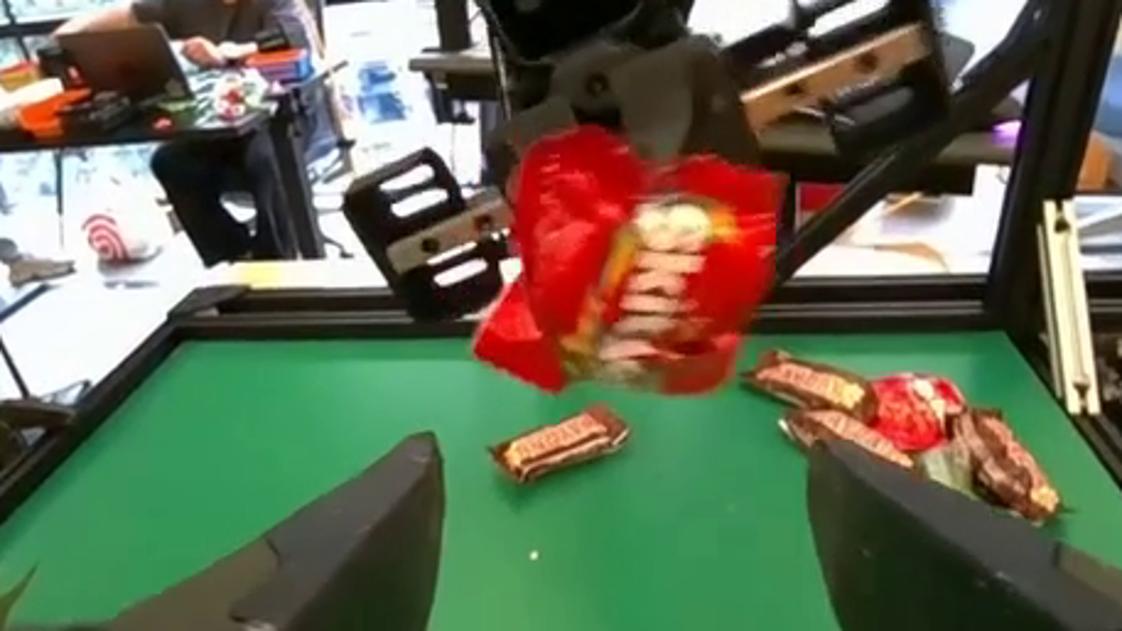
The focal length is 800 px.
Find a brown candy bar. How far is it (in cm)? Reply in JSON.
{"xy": [588, 438], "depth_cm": 52.7}
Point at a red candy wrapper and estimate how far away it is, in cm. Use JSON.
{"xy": [921, 403], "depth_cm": 52.8}
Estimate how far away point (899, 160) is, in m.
0.574
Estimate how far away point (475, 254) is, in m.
0.268
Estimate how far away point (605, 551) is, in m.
0.462
